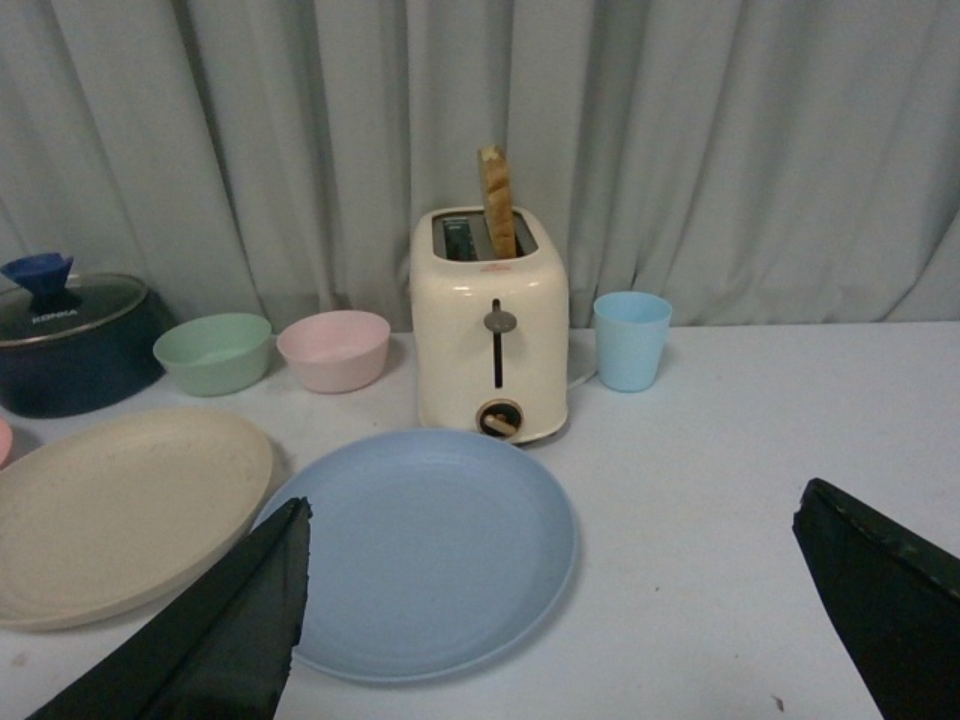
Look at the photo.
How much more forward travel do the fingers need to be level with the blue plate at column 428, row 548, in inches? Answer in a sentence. The forward distance from the fingertips along the tool axis to the blue plate at column 428, row 548 is 9 inches.
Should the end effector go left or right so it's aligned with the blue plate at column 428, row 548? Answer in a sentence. In the photo, the blue plate at column 428, row 548 is found to the left of the gripper.
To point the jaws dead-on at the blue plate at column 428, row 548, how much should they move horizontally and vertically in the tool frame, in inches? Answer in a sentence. The in-plane displacement from the gripper axis to the blue plate at column 428, row 548 amounts to 2 inches to the left and 10 inches down.
